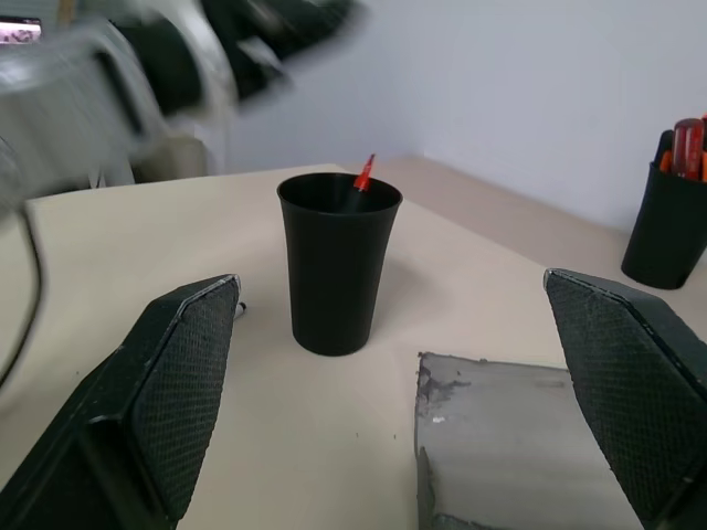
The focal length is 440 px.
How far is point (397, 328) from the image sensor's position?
1.141 ft

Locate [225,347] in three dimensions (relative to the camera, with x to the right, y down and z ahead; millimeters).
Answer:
(-26, 18, 93)

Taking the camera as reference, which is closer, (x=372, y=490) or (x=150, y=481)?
(x=150, y=481)

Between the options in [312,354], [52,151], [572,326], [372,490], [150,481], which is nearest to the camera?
[150,481]

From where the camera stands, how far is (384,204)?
1.005 ft

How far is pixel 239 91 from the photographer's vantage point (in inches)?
7.95

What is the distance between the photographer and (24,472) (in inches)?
2.04

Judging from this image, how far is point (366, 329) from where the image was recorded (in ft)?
1.054

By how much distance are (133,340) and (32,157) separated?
14.3cm

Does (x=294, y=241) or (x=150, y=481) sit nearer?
(x=150, y=481)

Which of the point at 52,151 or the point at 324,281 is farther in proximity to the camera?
the point at 324,281

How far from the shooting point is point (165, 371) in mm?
65

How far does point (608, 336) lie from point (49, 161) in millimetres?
196

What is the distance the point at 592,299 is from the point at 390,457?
0.191 m

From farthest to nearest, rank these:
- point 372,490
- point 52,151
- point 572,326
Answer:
point 372,490, point 52,151, point 572,326

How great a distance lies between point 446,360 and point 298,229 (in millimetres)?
121

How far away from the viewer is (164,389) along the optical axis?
64mm

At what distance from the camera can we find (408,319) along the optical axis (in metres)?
0.359

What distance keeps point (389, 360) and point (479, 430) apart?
8.1 centimetres

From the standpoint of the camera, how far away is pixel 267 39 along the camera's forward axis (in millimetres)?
195

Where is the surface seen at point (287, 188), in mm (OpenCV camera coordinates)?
(-43, -54, 311)

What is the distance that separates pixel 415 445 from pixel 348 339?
0.295ft

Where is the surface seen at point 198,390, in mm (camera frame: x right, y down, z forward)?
(-26, 22, 76)
